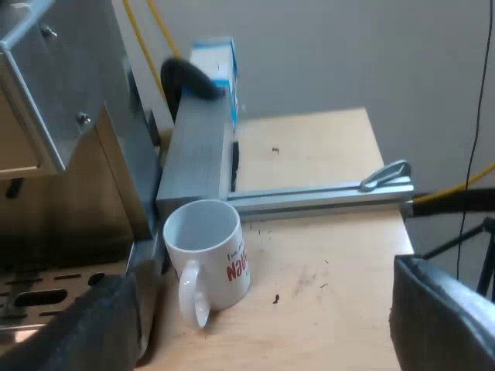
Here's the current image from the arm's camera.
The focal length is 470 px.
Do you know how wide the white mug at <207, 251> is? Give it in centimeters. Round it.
8 cm
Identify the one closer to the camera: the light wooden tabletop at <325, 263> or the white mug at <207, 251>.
The white mug
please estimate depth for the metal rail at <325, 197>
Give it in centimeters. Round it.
60 cm
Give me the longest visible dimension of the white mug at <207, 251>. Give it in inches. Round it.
5 in
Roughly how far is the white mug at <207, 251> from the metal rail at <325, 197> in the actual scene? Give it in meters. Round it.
0.20 m
